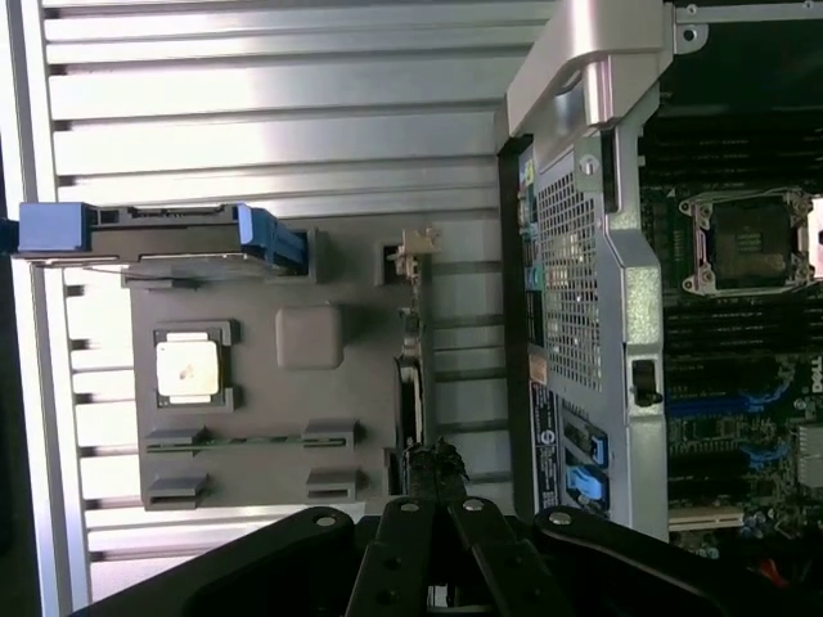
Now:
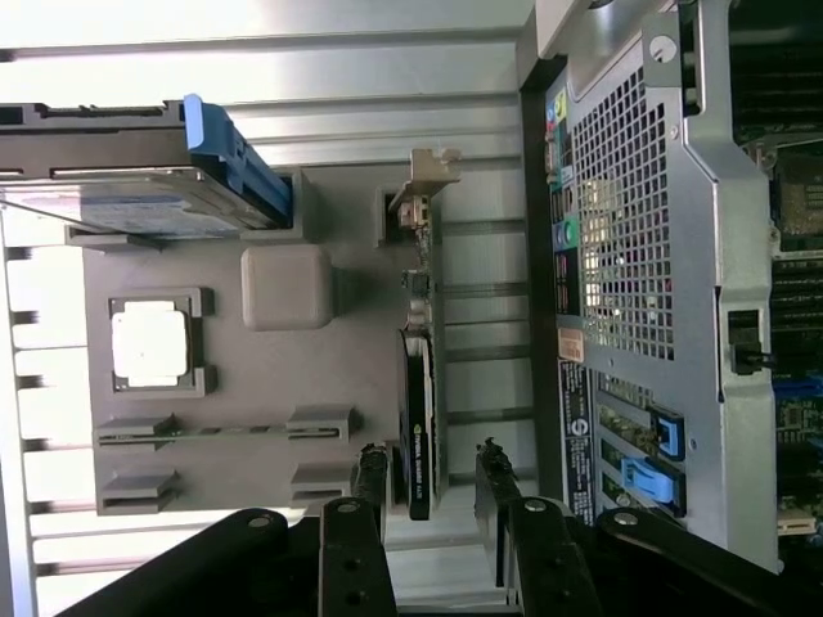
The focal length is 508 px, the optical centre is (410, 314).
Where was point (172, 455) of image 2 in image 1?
[207, 461]
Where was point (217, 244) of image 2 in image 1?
[244, 284]
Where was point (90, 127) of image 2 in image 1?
[167, 224]
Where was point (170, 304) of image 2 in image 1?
[204, 334]
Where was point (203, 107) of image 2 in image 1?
[252, 213]
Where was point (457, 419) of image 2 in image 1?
[445, 430]
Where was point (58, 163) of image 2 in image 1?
[144, 251]
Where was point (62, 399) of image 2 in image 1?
[110, 412]
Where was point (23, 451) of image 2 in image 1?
[79, 457]
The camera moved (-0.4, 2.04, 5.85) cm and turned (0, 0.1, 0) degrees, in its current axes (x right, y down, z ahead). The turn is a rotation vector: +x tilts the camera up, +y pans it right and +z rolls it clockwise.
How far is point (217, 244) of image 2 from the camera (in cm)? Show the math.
Match in image 1: (244, 284)
Lens distortion: small
Corrected for the turn = (244, 284) rotated by (0, -0.1, 0) degrees = (243, 284)
Shift in y = 284 − 244 = 40 px
Pixels from centre = 284 − 314 = -30 px
Depth = (focal length × move down − pixels from centre × move ahead) ÷ shift = (508 × 2.04 − (-30) × 5.85) ÷ 40 = (1036.32 − (-175.5)) ÷ 40 = 1211.82 ÷ 40 = 30.3 cm
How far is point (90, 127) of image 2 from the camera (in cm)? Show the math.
Match in image 1: (167, 224)
Lens distortion: small
Corrected for the turn = (167, 224) rotated by (0, -0.1, 0) degrees = (166, 224)
Shift in y = 224 − 127 = 97 px
Pixels from centre = 224 − 314 = -90 px
Depth = (focal length × move down − pixels from centre × move ahead) ÷ shift = (508 × 2.04 − (-90) × 5.85) ÷ 97 = (1036.32 − (-526.5)) ÷ 97 = 1562.82 ÷ 97 = 16.1 cm
